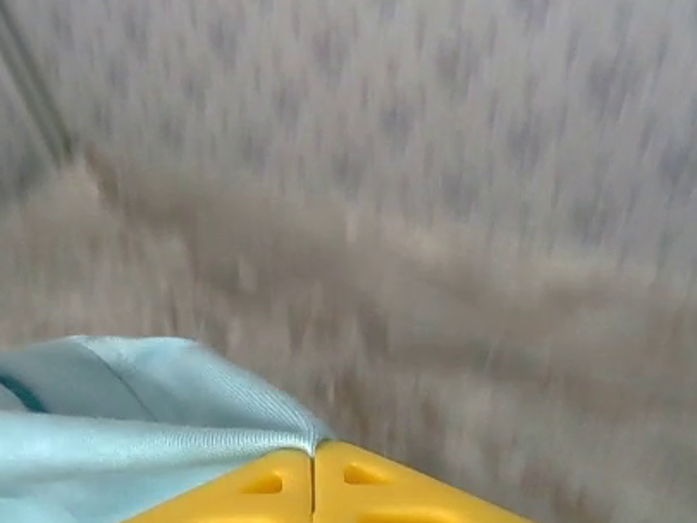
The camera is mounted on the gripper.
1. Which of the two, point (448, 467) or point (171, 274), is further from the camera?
That would be point (171, 274).
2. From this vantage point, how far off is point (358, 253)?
It's roughly 63.4 centimetres from the lens.
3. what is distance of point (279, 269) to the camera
63.2 centimetres, roughly.
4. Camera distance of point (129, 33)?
Depth: 68.0 centimetres.
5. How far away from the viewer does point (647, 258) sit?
Somewhere near 57.8 centimetres.
